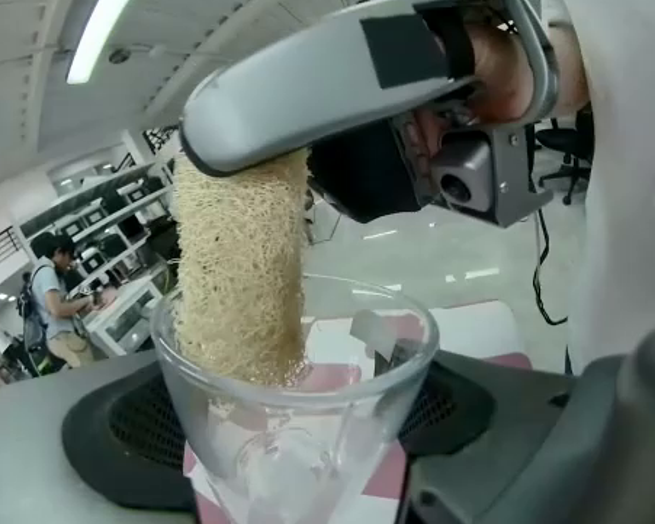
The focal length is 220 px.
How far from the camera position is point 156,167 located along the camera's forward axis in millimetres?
2271

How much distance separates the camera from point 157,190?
7.264 ft

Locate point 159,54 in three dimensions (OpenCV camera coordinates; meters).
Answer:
(-1.539, -1.992, 1.144)

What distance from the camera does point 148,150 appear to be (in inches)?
93.20

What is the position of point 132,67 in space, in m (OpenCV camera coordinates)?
(-2.111, -2.188, 1.271)

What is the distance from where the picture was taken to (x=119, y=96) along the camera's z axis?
153.0 cm

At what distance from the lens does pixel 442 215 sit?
2.034 meters

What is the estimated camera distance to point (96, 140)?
65.35 inches

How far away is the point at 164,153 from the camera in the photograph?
4070 mm

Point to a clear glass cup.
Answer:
(297, 436)

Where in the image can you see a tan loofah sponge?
(240,269)

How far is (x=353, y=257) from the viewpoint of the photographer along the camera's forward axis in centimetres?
211.5
